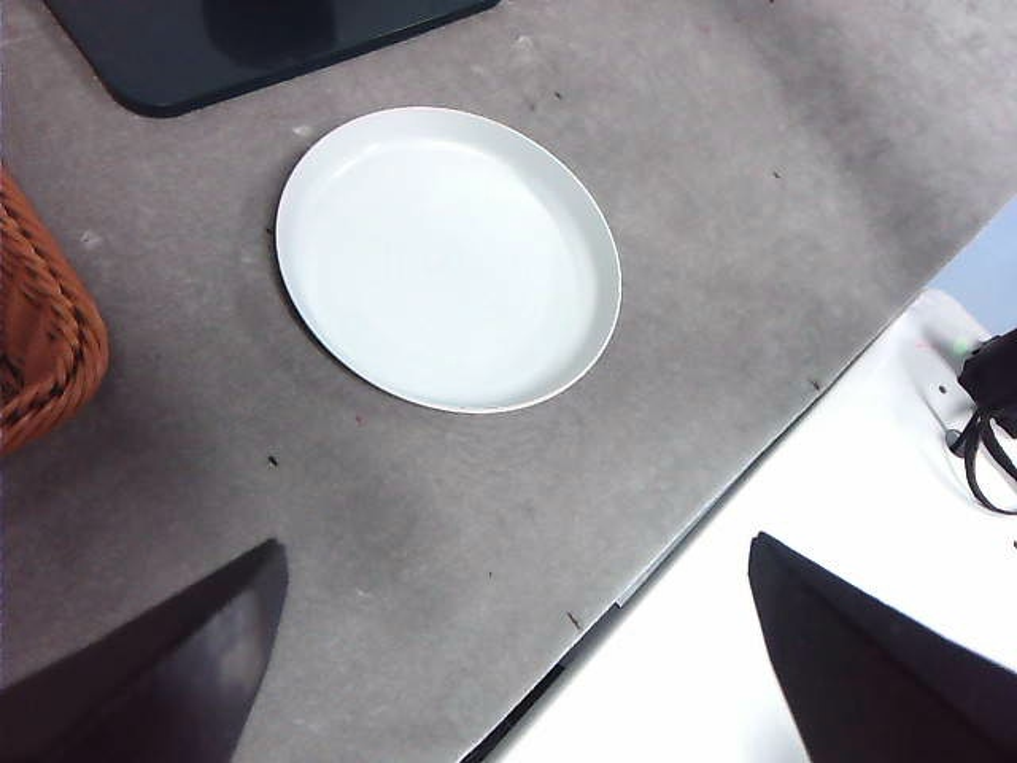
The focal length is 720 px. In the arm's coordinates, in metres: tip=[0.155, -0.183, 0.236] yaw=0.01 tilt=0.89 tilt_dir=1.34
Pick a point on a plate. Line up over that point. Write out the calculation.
Plate: at (448, 256)
Going straight down, the gripper lands at: (381, 689)
Offset right in the picture ≈ 0.016 m
Offset up in the picture ≈ 0.216 m
Picture right, in the arm's axes = (cos(yaw), sin(yaw)) = (cos(0.01), sin(0.01)) = (1.000, 0.010)
Picture up, in the arm's axes = (-sin(yaw), cos(yaw)) = (-0.010, 1.000)
Move = offset right * picture right + offset up * picture up = 0.016 * (1.000, 0.010) + 0.216 * (-0.010, 1.000) = (0.014, 0.216) m
Goal = tip + move = (0.155, -0.183) + (0.014, 0.216) = (0.169, 0.033) m
Length of the move = sqrt(0.014^2 + 0.216^2) = 0.216 m
Lined up before moving (within 0.02 m)? 0.216 >= 0.02, so no
